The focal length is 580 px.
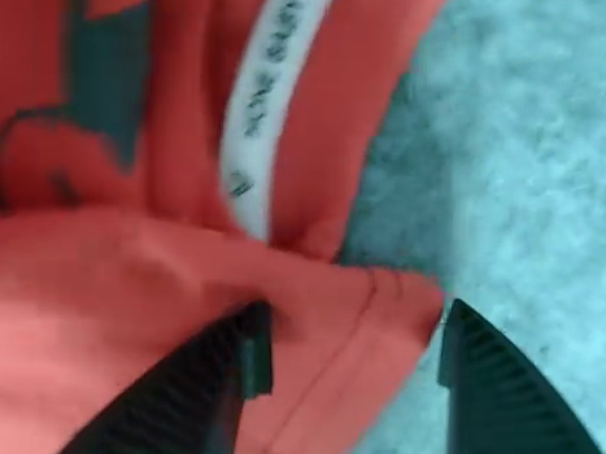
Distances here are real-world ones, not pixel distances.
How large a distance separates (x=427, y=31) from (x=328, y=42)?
0.062ft

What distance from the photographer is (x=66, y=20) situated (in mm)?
98

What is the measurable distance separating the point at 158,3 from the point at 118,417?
6.9 cm

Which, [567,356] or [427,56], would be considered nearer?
[427,56]

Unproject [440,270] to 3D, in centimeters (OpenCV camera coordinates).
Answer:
(3.0, 0.9, 12.8)

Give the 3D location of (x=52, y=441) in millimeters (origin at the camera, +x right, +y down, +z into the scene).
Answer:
(-52, 45, 123)

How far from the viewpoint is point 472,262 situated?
0.416 feet

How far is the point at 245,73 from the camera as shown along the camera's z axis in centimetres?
11.1

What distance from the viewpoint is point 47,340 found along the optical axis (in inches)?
4.29

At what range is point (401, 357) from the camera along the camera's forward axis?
4.89 inches

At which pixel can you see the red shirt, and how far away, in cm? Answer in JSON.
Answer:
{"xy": [47, 296], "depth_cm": 10.5}

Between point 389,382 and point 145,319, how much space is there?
0.175ft

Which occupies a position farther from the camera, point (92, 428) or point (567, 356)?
point (567, 356)

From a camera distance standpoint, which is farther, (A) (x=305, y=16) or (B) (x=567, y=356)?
(B) (x=567, y=356)

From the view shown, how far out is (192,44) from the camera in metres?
0.105

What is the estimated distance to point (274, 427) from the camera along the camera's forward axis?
134 mm

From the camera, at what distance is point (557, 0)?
0.353ft
